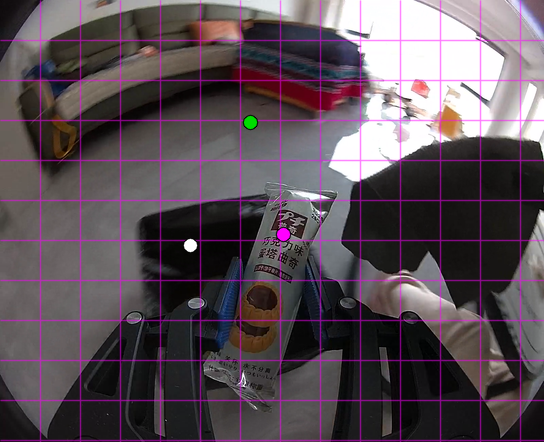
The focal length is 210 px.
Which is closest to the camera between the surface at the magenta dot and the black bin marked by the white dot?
The surface at the magenta dot.
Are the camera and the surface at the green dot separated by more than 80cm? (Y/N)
Y.
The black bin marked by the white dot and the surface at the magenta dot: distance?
37cm.
